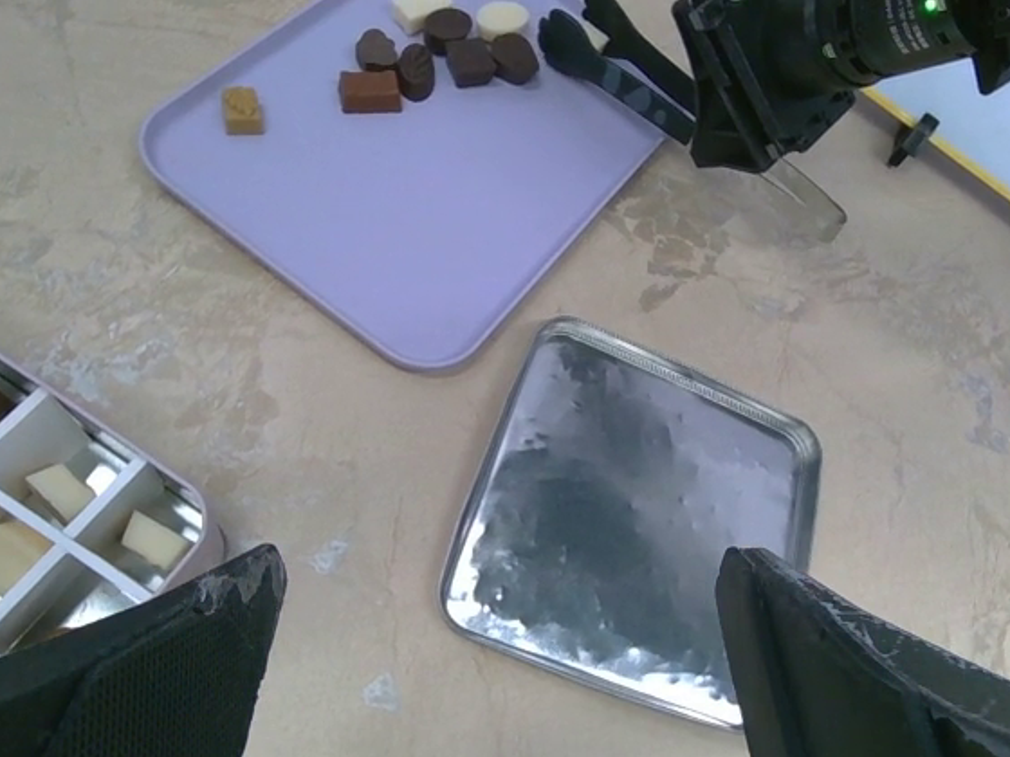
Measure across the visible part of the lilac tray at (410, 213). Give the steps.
Real size ≈ 22.0 cm
Opposite edges: (258, 41), (547, 265)
Size in the image = sqrt((547 - 258)^2 + (265 - 41)^2) = 366 px
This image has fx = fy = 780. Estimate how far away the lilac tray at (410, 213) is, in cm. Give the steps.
Distance from the camera = focal length * real size / size in the image = 780 * 22.0 / 366 = 46.9 cm
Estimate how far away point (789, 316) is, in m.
0.51
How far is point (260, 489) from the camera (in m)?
0.38
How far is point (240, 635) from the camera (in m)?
0.13
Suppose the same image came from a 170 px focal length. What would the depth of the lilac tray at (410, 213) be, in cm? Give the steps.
Distance from the camera = focal length * real size / size in the image = 170 * 22.0 / 366 = 10.2 cm
